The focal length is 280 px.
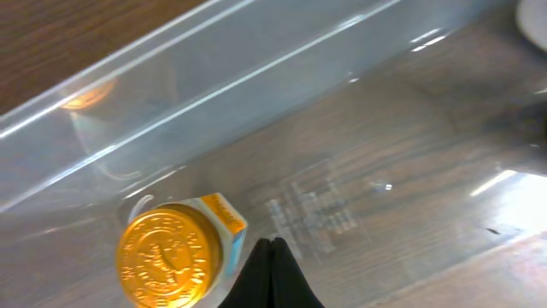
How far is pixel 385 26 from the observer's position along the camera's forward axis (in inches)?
6.08

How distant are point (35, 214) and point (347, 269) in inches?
7.62

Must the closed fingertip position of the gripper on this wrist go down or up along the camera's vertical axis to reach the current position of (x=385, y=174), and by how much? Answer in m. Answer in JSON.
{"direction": "up", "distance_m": 0.023}

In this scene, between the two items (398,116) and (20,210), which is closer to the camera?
(398,116)

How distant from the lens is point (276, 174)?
157 mm

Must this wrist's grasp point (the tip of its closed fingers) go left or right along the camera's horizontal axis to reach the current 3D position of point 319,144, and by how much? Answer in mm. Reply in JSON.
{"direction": "right", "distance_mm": 26}

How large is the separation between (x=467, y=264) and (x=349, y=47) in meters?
0.132

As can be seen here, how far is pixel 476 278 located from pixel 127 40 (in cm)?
24.1

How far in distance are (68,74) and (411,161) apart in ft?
0.703

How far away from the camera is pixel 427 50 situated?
0.151 meters

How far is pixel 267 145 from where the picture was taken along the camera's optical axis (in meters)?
0.159

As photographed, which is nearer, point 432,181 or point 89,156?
point 432,181

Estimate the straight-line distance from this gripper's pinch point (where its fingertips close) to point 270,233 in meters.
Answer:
0.062

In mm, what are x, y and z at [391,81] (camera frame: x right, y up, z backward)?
(65, 40, -153)

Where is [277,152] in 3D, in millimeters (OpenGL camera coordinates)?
(2, 1, -158)

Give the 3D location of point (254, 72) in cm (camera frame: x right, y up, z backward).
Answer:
(-1.2, 4.8, -16.2)

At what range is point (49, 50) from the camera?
0.585ft

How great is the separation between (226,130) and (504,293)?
0.171m

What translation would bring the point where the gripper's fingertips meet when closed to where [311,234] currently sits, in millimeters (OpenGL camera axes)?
(22, -11, -58)

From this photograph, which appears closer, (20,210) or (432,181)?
(432,181)

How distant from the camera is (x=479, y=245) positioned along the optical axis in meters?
0.144

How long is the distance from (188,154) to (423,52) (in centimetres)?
14.5

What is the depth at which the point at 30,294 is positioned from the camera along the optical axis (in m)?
0.171

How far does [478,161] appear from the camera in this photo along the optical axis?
0.146m

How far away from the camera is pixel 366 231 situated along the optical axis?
150 mm
